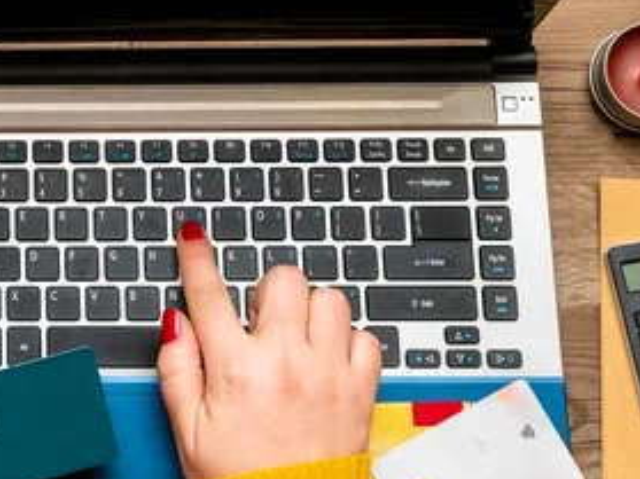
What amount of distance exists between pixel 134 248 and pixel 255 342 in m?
0.10

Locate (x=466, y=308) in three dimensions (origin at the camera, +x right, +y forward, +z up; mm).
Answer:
(97, 795, -46)

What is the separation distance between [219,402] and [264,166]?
17cm

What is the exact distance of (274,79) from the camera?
819 mm

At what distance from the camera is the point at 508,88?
836mm

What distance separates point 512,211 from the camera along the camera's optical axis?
82 centimetres

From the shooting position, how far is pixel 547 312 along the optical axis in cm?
80

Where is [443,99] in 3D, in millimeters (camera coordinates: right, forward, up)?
(84, 831, 96)

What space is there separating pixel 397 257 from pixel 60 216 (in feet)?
0.75

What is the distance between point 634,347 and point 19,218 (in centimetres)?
43

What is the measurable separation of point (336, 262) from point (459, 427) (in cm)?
14

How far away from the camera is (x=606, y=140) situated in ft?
2.86

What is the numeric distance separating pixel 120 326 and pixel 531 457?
282 mm

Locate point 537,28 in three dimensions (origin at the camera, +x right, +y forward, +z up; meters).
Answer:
(0.16, 0.88, 0.15)

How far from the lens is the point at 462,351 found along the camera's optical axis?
790 millimetres

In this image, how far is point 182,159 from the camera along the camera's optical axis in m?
0.80

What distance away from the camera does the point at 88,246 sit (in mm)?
775

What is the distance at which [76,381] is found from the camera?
736 millimetres
